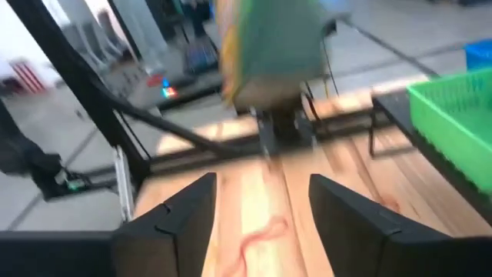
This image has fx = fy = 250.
If the arm reached for the image centre instead of the green basket at pixel (450, 99), which way would it need to shift to reach the green basket at pixel (450, 99), left or right? -> Right
Would the NumPy slice img[:, img.shape[1] // 2:] include the part of the green basket at pixel (450, 99)? -> Yes
